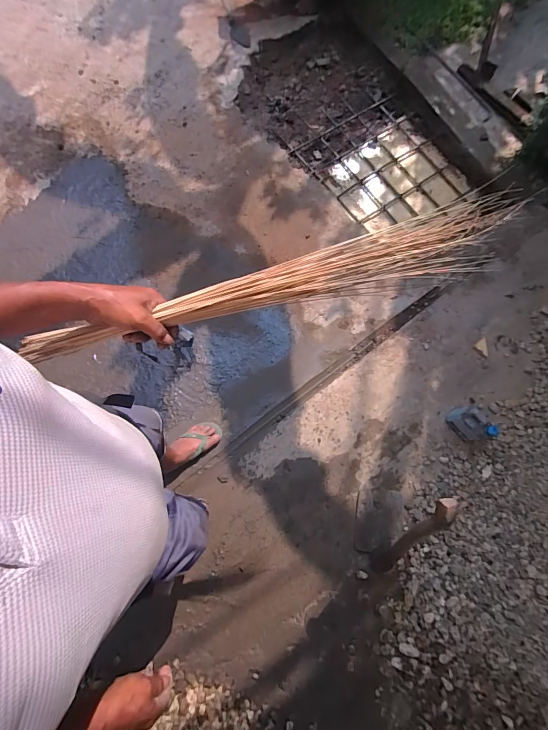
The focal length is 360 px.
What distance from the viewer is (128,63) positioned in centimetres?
190.7

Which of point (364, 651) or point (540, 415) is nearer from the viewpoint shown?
point (364, 651)

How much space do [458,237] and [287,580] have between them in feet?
3.949

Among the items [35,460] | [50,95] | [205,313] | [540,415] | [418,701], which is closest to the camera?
[35,460]

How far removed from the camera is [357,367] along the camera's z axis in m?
1.460

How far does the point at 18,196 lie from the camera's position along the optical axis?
169.4 cm

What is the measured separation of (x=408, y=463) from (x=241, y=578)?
73.0 centimetres

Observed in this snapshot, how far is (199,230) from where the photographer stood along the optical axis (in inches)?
63.29

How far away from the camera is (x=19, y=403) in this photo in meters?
0.265

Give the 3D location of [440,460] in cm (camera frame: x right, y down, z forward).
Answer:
(63.2, 36.3, 136.5)

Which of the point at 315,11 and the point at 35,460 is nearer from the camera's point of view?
the point at 35,460

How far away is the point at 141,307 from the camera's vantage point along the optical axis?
50.4cm

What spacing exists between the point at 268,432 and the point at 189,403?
333mm

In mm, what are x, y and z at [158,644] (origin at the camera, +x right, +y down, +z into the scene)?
(-371, 903, 1158)

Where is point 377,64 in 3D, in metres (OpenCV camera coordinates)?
(0.521, -1.506, 1.799)

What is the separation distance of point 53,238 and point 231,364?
1026mm

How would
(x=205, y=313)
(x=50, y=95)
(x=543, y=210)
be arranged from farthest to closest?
(x=50, y=95) → (x=543, y=210) → (x=205, y=313)

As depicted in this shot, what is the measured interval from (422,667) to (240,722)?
60.5 cm

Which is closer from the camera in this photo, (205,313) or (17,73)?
(205,313)

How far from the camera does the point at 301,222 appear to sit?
163.5cm

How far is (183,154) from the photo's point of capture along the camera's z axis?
1.702 metres

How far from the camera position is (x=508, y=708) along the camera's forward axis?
1047mm

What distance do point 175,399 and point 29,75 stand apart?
1965 mm
